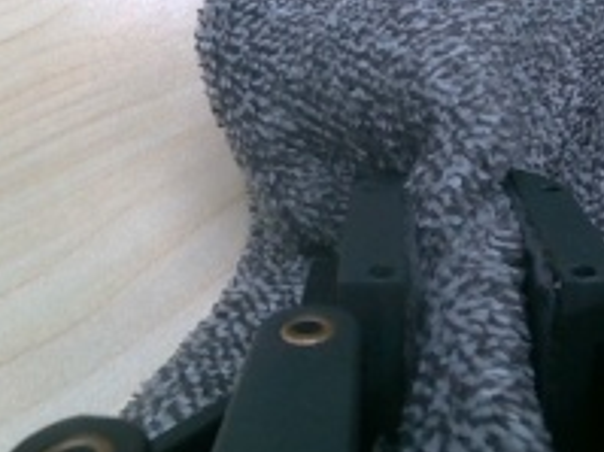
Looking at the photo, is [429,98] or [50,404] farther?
[50,404]

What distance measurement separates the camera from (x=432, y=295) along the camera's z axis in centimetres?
7.7

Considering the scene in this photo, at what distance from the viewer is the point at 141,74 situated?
0.150 metres

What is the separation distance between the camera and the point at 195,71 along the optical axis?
15.0cm

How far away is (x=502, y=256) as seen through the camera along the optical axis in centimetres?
7.7

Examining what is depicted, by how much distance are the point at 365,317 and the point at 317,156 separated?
0.030 metres

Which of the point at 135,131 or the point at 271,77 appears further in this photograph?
the point at 135,131

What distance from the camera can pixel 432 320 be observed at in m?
0.076

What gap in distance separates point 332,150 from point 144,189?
5.7cm

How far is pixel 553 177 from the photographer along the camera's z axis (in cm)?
8.9

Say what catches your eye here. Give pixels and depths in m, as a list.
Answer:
- grey terry-cloth rag [447, 80]: 0.084 m

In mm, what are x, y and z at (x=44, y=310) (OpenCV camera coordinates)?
(-45, 15, 125)

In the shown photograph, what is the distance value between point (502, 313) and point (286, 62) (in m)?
0.045

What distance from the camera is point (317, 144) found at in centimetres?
9.3

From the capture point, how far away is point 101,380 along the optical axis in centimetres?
11.9

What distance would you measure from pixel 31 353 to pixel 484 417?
3.33 inches

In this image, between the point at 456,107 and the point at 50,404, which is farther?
the point at 50,404

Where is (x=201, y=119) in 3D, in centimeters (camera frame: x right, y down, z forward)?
(-2.1, -2.3, 14.4)
